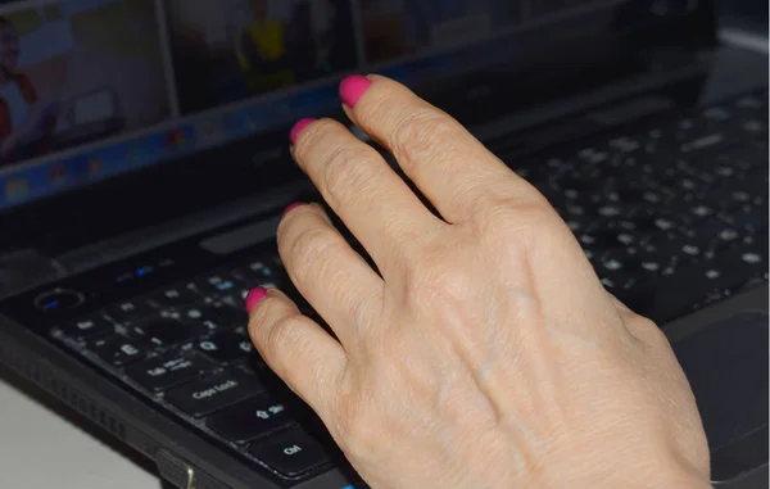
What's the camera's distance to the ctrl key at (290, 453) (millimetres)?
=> 502 mm
